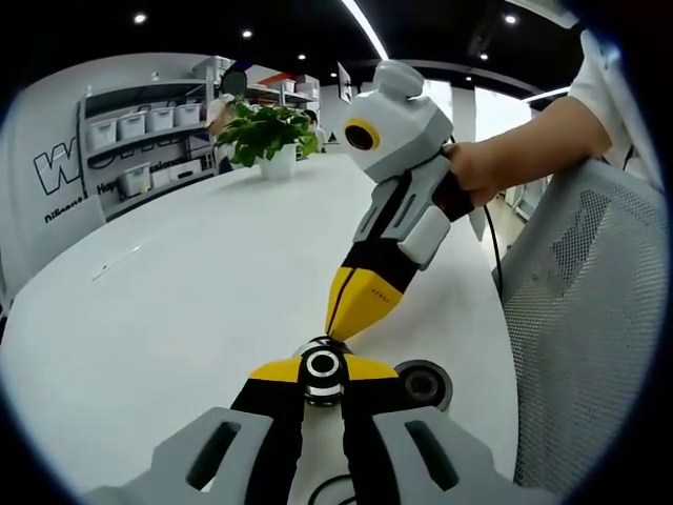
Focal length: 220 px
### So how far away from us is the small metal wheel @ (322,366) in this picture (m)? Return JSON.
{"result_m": 0.123}

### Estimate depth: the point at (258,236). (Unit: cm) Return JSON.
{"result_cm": 32.7}

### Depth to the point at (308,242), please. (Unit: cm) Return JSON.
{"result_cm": 30.2}

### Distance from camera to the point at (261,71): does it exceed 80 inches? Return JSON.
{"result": true}

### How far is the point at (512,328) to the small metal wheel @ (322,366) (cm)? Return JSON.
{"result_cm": 18.9}

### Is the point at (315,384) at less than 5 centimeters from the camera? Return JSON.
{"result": false}

